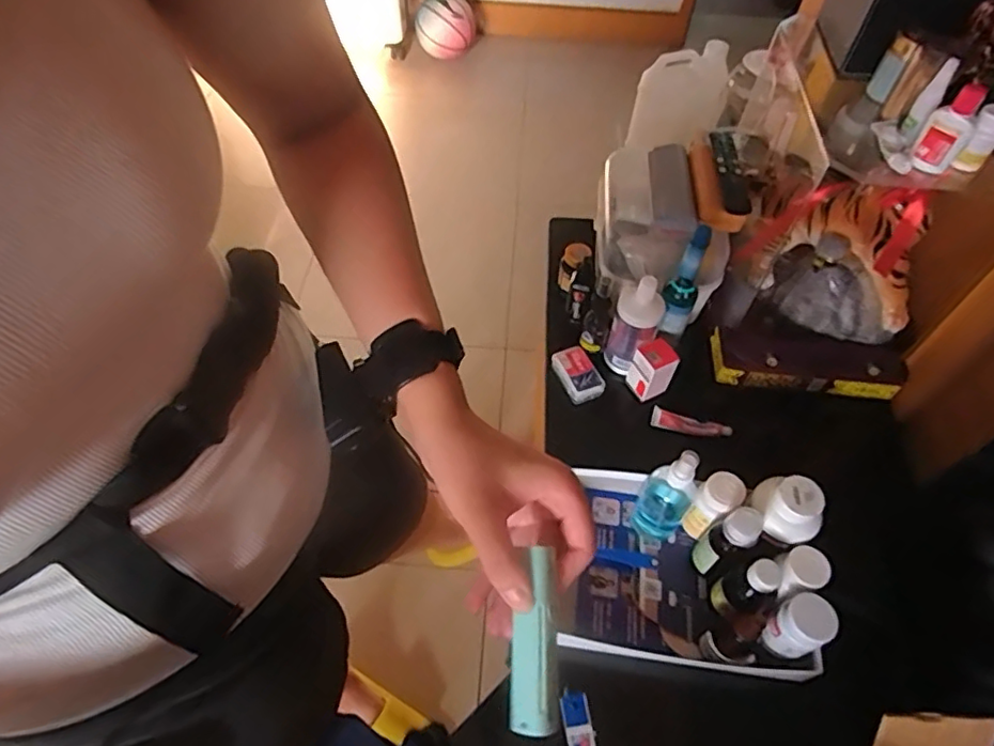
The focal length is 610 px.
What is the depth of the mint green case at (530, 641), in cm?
32.2
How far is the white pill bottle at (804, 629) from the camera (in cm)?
63.0
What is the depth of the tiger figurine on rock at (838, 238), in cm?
81.8
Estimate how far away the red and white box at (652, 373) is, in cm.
84.5
